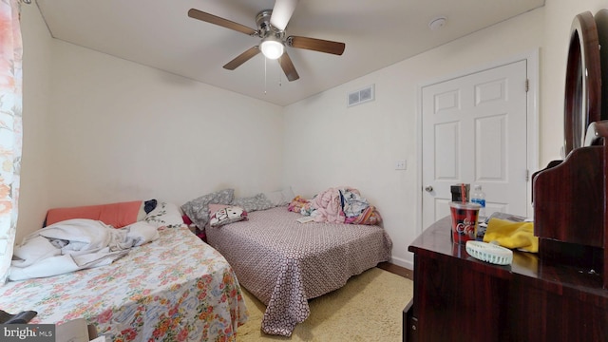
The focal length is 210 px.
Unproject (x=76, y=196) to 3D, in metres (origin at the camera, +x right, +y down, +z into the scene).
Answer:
(-2.35, 0.26, 2.18)

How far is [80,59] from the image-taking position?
7.14 feet

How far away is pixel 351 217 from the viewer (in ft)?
8.29

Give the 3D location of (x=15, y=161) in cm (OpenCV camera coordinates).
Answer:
(-138, -5, 101)

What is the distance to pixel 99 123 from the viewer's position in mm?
2293

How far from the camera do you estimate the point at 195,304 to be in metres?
1.18

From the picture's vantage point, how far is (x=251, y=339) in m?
1.47

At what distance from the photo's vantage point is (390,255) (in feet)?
8.31

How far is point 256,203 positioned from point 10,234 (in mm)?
2327

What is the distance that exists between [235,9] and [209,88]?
65.1 inches

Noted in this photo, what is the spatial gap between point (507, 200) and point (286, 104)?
3327 mm

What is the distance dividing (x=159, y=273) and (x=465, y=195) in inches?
66.6

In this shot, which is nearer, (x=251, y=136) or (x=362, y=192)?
(x=362, y=192)

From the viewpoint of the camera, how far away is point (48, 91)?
1968 millimetres

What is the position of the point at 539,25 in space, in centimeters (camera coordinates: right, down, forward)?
(182, -113, 163)

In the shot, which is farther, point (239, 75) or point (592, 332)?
point (239, 75)

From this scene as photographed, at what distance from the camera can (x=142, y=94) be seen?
2555mm

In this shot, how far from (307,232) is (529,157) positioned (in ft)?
6.50

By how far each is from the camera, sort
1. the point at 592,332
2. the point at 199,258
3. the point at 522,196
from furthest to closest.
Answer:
the point at 522,196
the point at 199,258
the point at 592,332

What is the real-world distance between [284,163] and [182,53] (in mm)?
2303

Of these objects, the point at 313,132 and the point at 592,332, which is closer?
the point at 592,332

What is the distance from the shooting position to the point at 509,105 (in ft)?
5.83

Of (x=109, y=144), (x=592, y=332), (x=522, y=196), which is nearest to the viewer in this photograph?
(x=592, y=332)
